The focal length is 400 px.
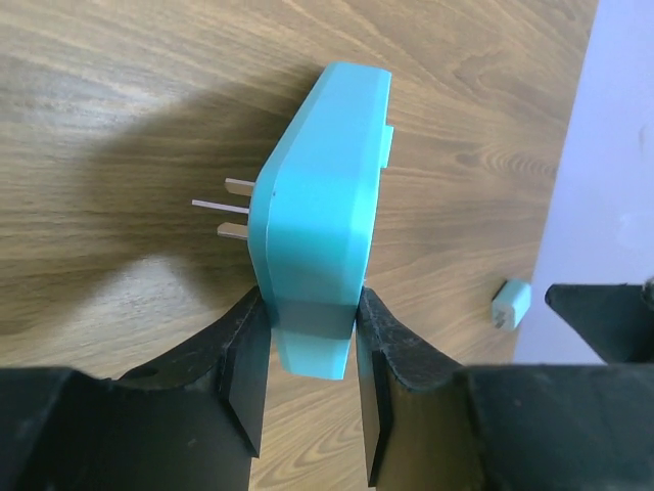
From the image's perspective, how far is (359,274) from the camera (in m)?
0.106

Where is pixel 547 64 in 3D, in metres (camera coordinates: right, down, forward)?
(0.224, -0.192, 0.408)

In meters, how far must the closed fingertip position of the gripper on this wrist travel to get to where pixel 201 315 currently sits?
0.066

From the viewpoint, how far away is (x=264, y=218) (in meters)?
0.095

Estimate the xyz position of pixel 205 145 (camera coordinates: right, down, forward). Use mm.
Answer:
(-52, -44, 167)

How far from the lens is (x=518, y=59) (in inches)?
14.13

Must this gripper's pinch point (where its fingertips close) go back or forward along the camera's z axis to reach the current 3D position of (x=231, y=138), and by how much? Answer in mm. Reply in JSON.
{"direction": "forward", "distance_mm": 25}

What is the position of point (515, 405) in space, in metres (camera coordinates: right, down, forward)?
(0.015, 0.013, 0.033)

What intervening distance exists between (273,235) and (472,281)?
34.6 centimetres

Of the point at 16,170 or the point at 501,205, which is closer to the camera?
the point at 16,170

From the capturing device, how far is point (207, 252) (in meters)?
0.179

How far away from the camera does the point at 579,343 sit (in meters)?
0.548

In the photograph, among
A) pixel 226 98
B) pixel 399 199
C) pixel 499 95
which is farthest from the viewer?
pixel 499 95

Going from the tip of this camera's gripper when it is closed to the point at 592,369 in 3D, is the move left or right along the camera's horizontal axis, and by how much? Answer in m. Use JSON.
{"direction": "right", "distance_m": 0.028}

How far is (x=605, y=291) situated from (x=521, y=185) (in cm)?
21.8

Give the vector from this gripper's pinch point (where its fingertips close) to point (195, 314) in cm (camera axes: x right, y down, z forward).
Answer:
(-5.5, 1.3, 3.3)

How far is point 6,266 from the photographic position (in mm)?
128

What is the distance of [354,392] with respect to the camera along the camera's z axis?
29.3 cm

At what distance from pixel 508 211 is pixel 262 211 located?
1.281ft

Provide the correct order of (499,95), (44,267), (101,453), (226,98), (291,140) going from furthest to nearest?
(499,95), (226,98), (44,267), (291,140), (101,453)

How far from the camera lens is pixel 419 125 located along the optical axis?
0.272 meters

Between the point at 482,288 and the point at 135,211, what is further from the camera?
the point at 482,288

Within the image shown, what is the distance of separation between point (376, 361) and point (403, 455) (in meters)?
0.022

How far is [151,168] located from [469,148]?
261mm

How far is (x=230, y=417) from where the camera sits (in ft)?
0.278

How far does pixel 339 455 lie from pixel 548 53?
0.428 meters

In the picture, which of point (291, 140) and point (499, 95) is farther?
point (499, 95)
